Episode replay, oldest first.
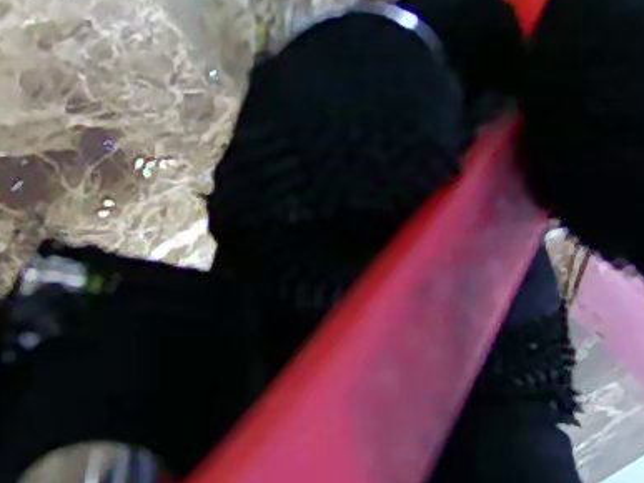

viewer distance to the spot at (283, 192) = 8.1 cm
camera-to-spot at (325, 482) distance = 6.5 cm
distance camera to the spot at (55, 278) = 7.4 cm
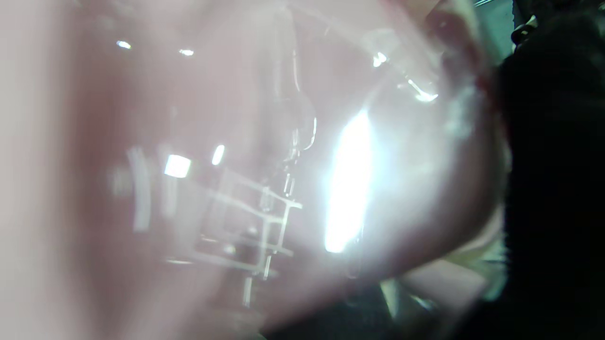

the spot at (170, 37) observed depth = 8.7 cm
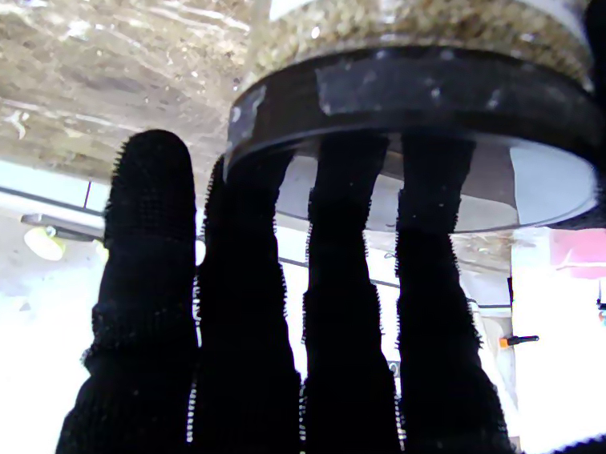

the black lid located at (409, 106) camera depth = 6.7 cm
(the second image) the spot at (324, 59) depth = 9.7 cm
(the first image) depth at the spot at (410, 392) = 7.5 cm
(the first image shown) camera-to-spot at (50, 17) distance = 17.4 cm
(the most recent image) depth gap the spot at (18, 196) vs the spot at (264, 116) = 49.3 cm
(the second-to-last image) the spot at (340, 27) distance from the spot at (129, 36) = 7.4 cm
